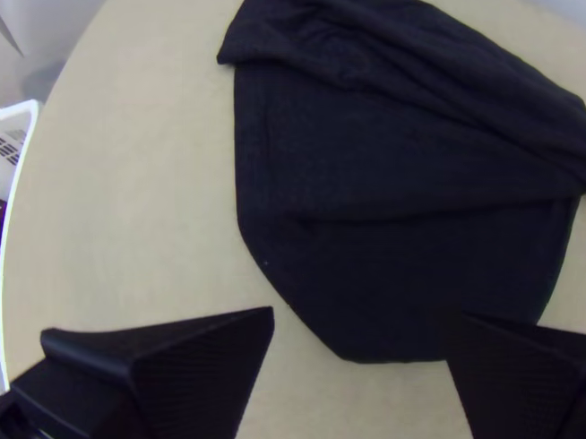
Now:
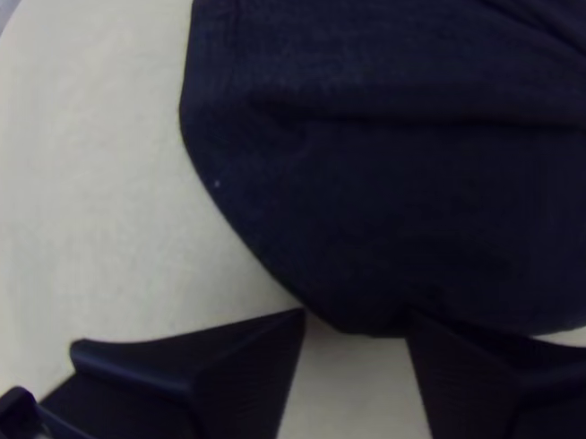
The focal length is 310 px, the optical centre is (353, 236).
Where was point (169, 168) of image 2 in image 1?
[231, 252]
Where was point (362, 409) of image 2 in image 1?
[361, 408]
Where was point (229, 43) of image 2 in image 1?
[265, 166]
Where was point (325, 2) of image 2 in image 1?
[328, 133]
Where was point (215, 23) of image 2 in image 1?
[253, 148]
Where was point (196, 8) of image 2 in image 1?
[237, 132]
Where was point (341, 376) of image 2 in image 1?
[346, 384]
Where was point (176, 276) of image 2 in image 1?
hidden
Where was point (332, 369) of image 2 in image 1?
[341, 379]
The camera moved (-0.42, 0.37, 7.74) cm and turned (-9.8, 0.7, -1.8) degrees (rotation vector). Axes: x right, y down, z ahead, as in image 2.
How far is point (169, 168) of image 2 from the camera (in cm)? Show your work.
Match in image 1: (231, 252)
Lens distortion: too large to triangulate
Depth: about 11.3 cm
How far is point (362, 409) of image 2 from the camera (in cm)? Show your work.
Match in image 1: (361, 408)
Lens distortion: too large to triangulate
Depth: about 12.3 cm
